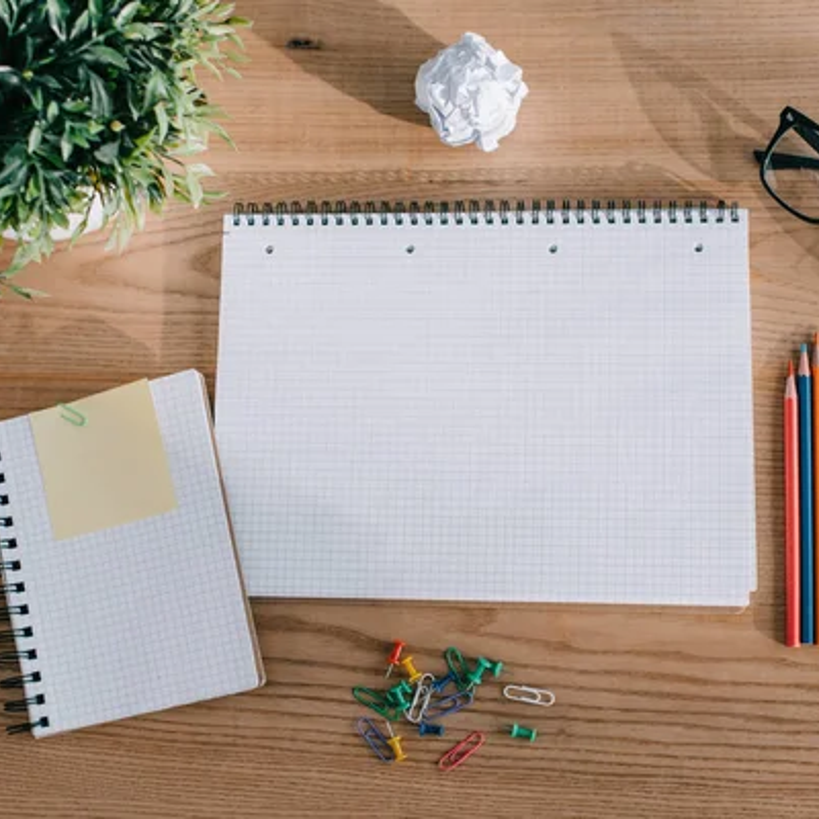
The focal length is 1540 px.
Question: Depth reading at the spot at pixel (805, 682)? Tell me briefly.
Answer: Depth: 85.5 cm.

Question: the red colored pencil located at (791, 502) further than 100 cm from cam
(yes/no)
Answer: No.

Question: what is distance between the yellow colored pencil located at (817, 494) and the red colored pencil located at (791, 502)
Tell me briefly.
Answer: Looks like 1.6 cm.

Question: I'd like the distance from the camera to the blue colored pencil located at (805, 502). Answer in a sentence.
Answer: I'd say 85.8 cm.

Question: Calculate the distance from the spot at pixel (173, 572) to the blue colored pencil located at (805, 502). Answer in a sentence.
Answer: I get 35.7 cm.

